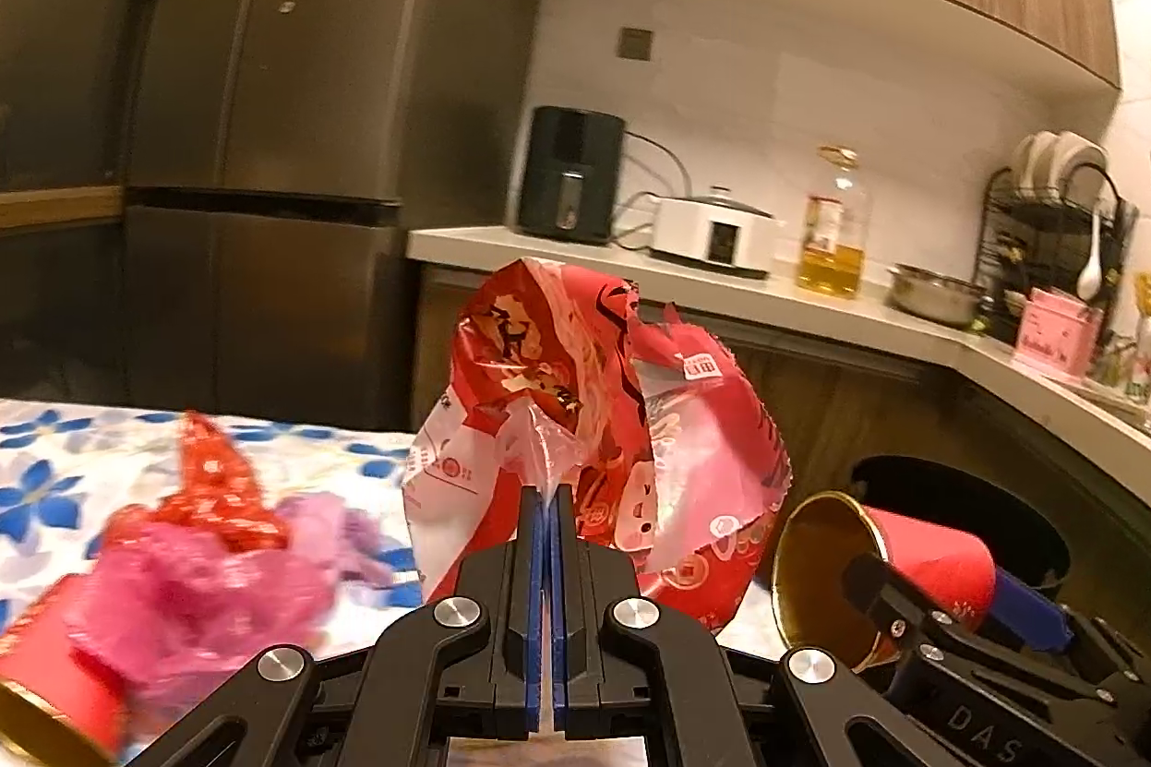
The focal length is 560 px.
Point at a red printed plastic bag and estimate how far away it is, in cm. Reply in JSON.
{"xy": [669, 449], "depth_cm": 13.9}
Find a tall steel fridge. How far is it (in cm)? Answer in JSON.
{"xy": [335, 66], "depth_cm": 77.1}
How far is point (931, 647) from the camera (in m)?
0.096
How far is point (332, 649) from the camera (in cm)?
24.7
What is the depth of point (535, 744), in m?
0.216
